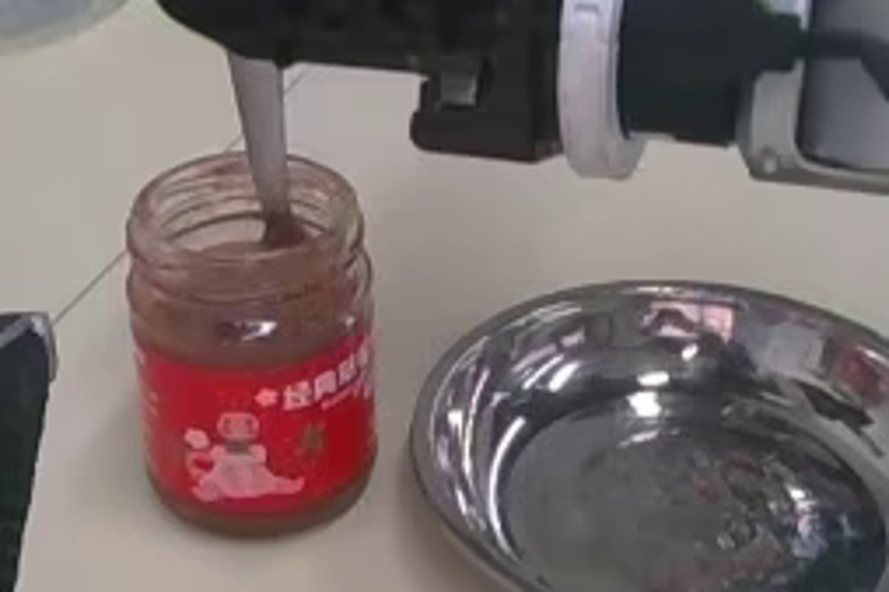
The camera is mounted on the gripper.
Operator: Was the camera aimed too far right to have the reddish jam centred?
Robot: yes
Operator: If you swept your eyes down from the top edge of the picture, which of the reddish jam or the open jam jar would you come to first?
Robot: the reddish jam
